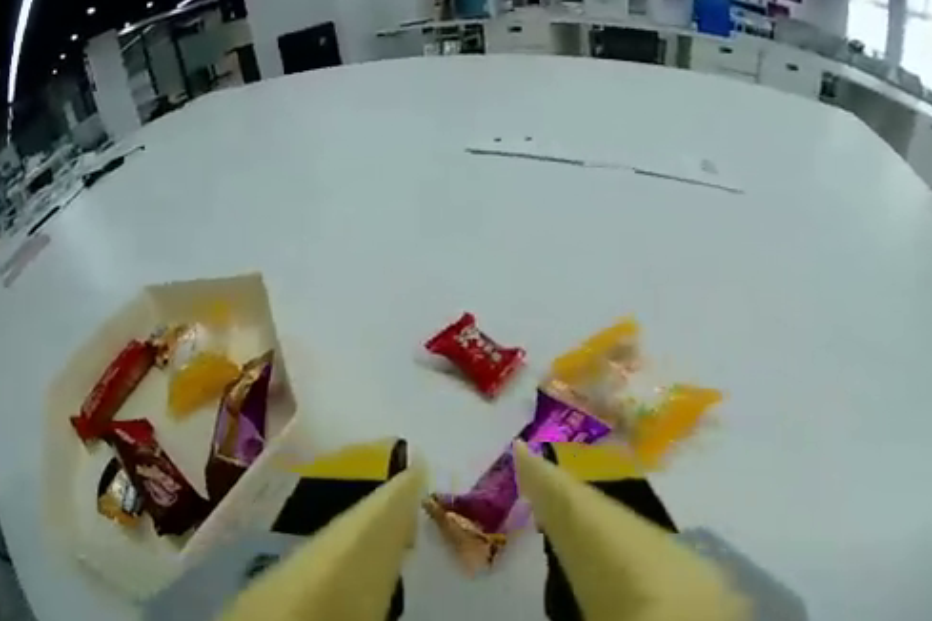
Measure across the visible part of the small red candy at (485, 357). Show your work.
Actual size ≈ 3.9 cm
Opposite edges: (448, 327), (509, 377)
Size in pixels = √((509 − 448)² + (377 − 327)²) = 79 px
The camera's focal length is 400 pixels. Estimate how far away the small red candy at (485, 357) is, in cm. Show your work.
Depth = focal length × actual size / size in pixels = 400 × 3.9 / 79 = 19.7 cm
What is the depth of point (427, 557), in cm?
12.4
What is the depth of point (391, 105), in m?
0.585
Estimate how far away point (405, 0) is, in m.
2.129
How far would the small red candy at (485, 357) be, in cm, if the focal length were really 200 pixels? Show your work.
Depth = focal length × actual size / size in pixels = 200 × 3.9 / 79 = 9.9 cm
